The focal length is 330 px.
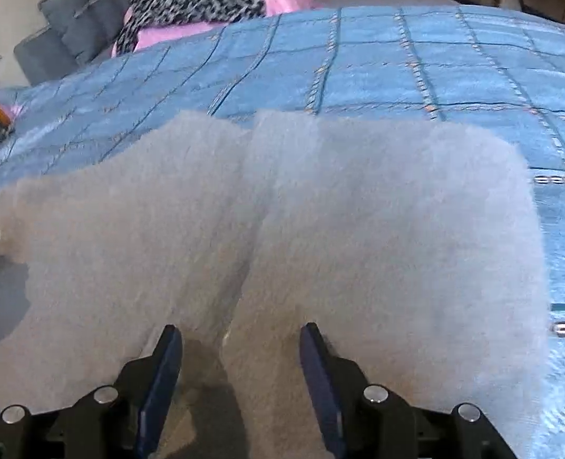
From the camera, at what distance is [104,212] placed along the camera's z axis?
24.0 cm

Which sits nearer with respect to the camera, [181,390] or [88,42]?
[181,390]

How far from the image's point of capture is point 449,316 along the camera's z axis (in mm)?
109

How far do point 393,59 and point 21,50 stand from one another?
5.036ft

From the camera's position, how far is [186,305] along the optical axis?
5.99 inches

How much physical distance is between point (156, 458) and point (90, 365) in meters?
0.071

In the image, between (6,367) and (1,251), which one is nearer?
(6,367)

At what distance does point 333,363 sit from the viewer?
91mm

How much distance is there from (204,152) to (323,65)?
28.4cm

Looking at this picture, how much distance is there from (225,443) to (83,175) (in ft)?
0.956

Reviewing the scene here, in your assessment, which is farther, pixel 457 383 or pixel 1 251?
pixel 1 251

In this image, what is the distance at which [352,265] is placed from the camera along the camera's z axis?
13.8 centimetres

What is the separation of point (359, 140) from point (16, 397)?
26.3 centimetres

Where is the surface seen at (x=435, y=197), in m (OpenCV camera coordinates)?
(0.070, -0.015, 0.136)

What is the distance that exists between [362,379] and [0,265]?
12.76 inches

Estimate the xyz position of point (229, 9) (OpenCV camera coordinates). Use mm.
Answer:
(-153, -756, 914)

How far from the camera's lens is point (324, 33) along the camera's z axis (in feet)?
1.750

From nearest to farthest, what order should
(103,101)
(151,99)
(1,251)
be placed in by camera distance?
(1,251), (151,99), (103,101)

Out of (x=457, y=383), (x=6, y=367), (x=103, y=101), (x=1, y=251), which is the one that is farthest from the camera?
(x=103, y=101)

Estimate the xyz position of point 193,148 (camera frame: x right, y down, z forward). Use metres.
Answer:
(-0.072, -0.068, 0.256)

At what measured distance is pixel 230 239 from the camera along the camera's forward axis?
0.167 metres

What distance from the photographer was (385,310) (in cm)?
12.1

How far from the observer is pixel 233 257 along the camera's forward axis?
15.9 centimetres
